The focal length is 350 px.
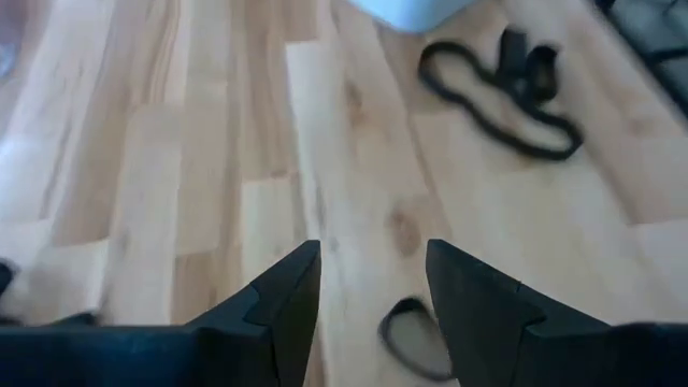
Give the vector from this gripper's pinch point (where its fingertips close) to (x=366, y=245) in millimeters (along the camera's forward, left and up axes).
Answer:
(120, -3, -13)

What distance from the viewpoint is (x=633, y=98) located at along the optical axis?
296mm

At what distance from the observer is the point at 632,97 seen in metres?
0.297

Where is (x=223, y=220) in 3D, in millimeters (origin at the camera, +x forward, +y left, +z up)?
(237, 84, -17)

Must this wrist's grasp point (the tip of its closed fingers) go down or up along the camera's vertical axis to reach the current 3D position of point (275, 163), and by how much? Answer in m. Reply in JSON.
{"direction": "up", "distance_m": 0.043}

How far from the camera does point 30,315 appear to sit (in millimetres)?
205

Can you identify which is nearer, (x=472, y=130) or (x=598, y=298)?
(x=598, y=298)

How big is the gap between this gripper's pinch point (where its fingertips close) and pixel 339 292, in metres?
0.114

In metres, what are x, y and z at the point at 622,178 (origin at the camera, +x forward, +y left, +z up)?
(0.258, -0.207, 0.013)

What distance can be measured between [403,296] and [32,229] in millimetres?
250

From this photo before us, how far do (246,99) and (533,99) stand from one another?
0.239 metres

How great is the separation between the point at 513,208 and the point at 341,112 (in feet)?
0.490

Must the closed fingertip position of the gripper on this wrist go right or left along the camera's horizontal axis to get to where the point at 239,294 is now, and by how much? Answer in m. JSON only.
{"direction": "left", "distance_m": 0.031}

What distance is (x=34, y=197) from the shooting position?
0.796 ft

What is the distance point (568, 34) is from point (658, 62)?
3.16 inches

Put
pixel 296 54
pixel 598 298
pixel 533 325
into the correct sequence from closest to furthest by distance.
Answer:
pixel 533 325
pixel 598 298
pixel 296 54

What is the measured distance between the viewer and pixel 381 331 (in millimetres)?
204

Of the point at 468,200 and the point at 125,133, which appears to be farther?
the point at 125,133

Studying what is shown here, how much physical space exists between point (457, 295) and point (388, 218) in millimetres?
157

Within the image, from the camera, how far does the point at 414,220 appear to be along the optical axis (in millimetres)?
239

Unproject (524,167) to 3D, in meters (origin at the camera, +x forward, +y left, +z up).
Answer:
(0.261, -0.134, 0.022)

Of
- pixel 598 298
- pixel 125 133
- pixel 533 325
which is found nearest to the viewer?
pixel 533 325

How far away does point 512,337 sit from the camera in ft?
0.204

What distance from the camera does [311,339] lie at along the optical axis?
0.290 ft

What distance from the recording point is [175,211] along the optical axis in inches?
9.44

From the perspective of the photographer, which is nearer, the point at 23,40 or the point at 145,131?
the point at 145,131

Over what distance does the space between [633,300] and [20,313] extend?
37.4 cm
